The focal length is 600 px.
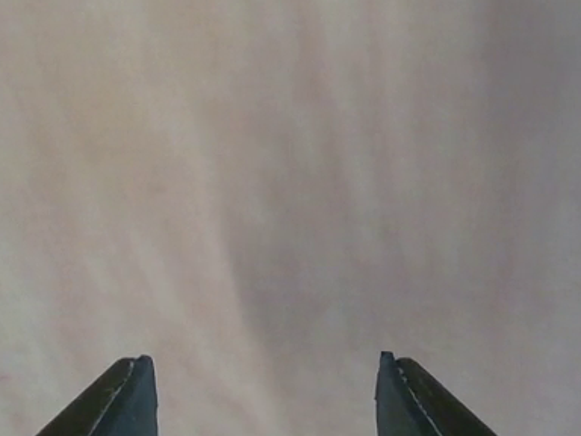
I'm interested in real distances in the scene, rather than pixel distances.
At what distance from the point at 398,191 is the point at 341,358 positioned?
1.87 inches

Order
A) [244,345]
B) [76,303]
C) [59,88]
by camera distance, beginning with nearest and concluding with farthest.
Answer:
[59,88]
[76,303]
[244,345]

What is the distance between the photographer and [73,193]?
0.108 meters

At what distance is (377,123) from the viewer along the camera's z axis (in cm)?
12.2

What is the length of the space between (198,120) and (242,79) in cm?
1.1

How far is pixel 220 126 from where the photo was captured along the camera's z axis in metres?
0.111

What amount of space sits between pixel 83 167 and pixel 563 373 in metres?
0.157

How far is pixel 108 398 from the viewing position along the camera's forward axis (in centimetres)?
7.7

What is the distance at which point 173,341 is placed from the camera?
13.4cm

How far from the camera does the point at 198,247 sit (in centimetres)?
12.3

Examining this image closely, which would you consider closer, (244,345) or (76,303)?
(76,303)

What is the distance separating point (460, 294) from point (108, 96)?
10.1 cm

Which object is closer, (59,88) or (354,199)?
(59,88)

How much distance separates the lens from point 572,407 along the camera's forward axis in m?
0.201

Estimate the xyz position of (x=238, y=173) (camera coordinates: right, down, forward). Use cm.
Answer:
(-1.0, -0.9, 11.8)

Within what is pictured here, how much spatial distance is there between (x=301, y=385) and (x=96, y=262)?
0.212 ft

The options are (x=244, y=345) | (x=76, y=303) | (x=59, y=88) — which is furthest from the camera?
(x=244, y=345)

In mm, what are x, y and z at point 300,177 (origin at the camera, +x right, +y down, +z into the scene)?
(2, -8, 123)

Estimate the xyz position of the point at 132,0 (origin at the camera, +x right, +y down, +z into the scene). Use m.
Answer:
(-0.026, -0.036, 0.095)

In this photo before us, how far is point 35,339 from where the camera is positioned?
0.122 meters

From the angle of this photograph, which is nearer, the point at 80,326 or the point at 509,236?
the point at 80,326

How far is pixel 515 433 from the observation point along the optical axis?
7.76 inches

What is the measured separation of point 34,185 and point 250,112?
0.042m
